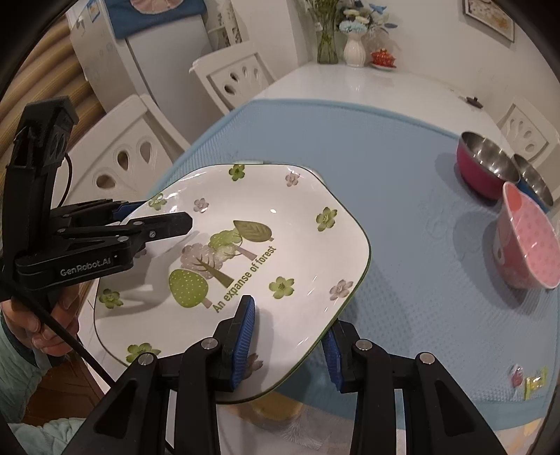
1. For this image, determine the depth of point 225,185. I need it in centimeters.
19.3 cm.
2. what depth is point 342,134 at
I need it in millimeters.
305 mm.
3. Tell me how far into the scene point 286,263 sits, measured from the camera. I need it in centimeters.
15.0 cm.
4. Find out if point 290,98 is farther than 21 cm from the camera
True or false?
True.
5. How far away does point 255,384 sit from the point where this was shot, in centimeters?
8.5 cm.
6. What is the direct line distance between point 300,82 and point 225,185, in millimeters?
565 mm.
